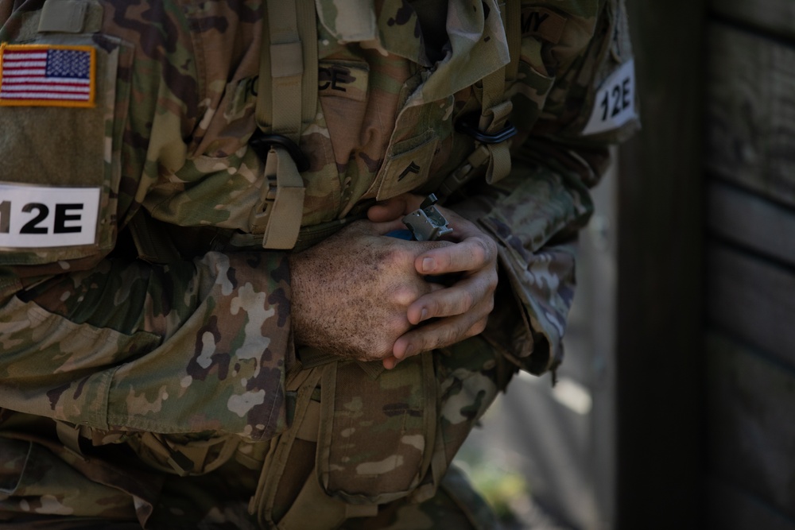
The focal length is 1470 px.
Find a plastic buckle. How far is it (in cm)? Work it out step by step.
Location: (280, 141)
Edges: (251, 137), (308, 161)
Apparent size = √((308 − 251)² + (161 − 137)²) = 62 px
Physical size ≈ 4.5 cm
Depth = focal length × physical size / apparent size = 1470 × 4.5 / 62 = 106.7 cm
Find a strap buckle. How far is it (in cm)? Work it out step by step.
Location: (483, 136)
Edges: (455, 125), (515, 135)
Apparent size = √((515 − 455)² + (135 − 125)²) = 61 px
Physical size ≈ 4.9 cm
Depth = focal length × physical size / apparent size = 1470 × 4.9 / 61 = 118.1 cm
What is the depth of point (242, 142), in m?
1.06
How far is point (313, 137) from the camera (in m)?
1.08
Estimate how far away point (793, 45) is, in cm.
147.3
